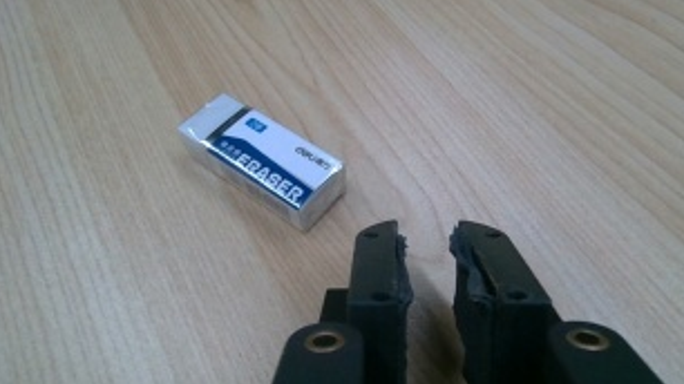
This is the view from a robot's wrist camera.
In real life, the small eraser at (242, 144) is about 4.3 centimeters long.
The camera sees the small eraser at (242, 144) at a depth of 12.0 centimeters.
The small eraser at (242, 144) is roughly 1.8 centimeters across.
